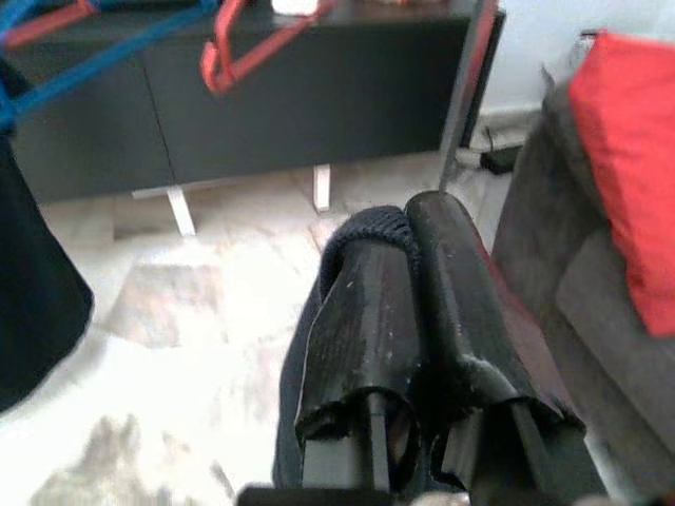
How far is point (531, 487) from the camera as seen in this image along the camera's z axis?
57mm

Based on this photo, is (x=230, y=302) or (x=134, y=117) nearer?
(x=134, y=117)

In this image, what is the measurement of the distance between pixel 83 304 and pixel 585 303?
932mm

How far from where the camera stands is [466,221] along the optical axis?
83mm

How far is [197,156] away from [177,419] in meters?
0.54

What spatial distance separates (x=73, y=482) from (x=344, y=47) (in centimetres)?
93.9

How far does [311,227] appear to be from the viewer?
122.8 cm

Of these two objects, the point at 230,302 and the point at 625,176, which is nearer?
the point at 625,176

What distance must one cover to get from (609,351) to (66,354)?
3.172 ft

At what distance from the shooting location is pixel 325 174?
1197mm

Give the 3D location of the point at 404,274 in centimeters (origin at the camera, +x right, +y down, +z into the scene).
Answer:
(1.0, 0.4, 6.6)

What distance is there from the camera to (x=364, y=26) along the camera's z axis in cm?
83.7

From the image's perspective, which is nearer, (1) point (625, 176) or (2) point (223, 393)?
(1) point (625, 176)

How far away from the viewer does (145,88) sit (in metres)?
0.80

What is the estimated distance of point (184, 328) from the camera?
959mm

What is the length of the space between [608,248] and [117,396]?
0.91 metres

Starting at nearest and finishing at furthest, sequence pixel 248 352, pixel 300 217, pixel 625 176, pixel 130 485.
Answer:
pixel 625 176 < pixel 130 485 < pixel 248 352 < pixel 300 217

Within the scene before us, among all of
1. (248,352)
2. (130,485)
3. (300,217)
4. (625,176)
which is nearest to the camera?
(625,176)

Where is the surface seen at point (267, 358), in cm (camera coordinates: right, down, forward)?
(-15.7, 24.2, 91.7)

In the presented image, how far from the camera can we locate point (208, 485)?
73.4cm

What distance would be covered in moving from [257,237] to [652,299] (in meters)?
0.90

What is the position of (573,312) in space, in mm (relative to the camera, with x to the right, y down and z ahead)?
(383, 108, 696)

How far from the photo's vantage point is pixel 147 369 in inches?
34.77
